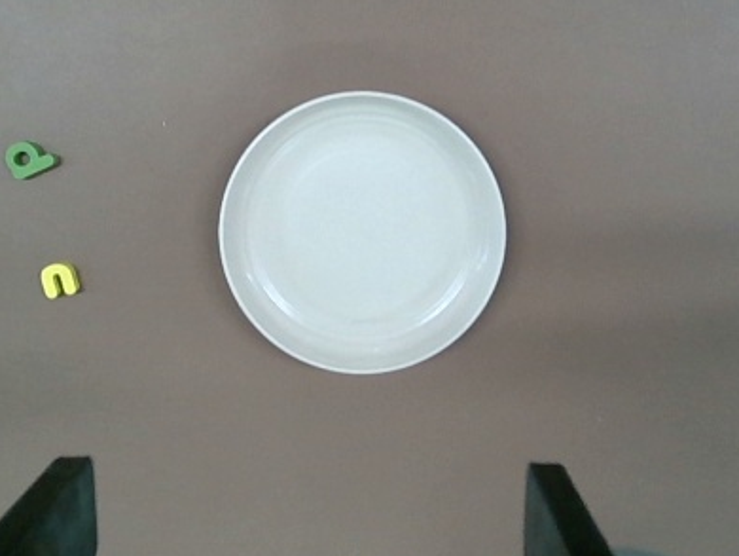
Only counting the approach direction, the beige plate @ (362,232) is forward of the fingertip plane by 14.4 inches.
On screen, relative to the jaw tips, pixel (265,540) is lower.
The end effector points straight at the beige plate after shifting 0.5 inches to the right and 0.1 inches up.
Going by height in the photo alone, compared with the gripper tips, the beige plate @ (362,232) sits higher.
